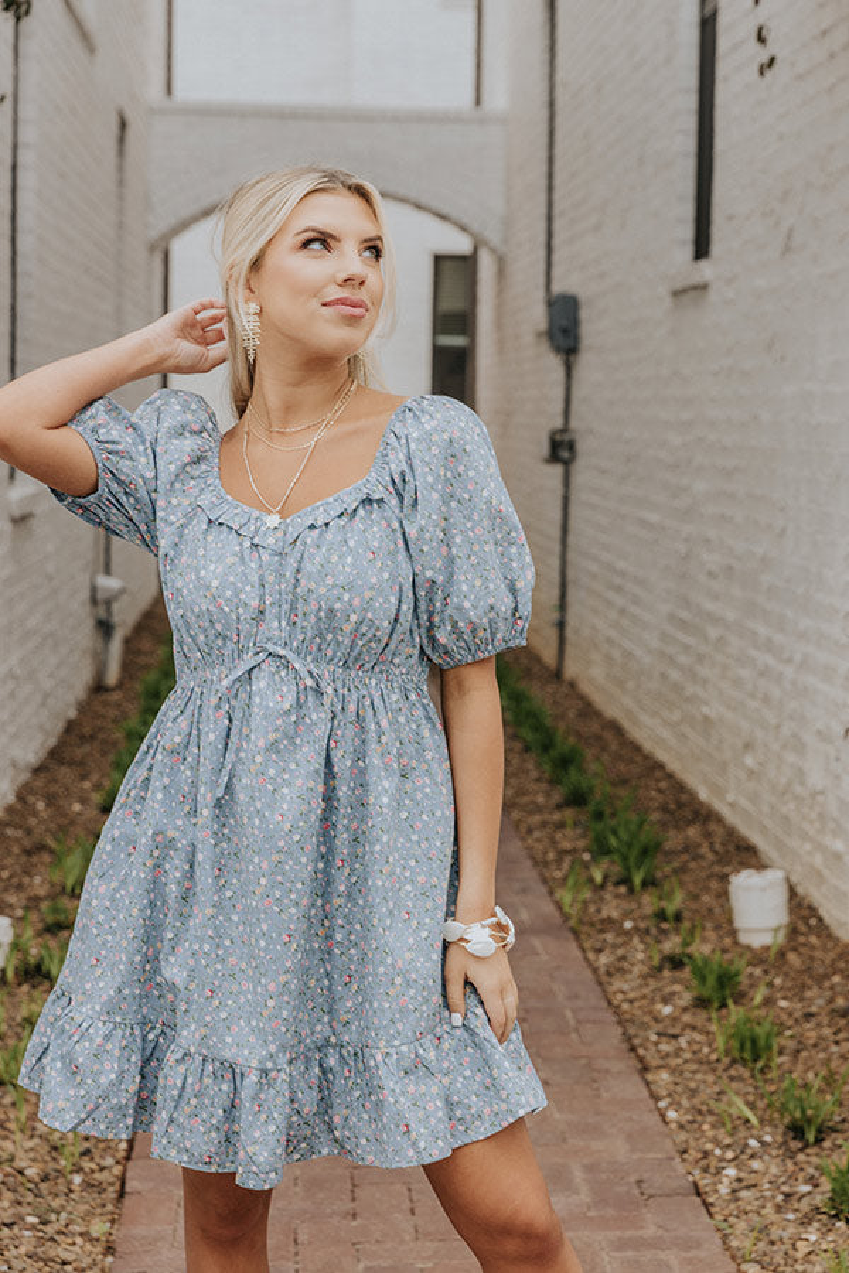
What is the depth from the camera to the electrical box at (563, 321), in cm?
970.3
